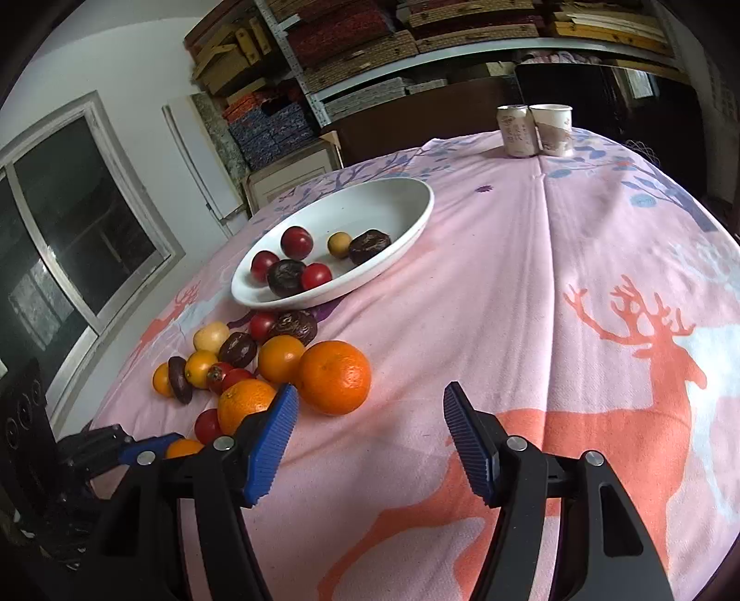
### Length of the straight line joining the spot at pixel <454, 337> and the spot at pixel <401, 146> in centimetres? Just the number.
122.2

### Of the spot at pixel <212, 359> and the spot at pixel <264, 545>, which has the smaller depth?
spot at pixel <264, 545>

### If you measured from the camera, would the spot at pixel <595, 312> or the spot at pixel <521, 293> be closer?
spot at pixel <595, 312>

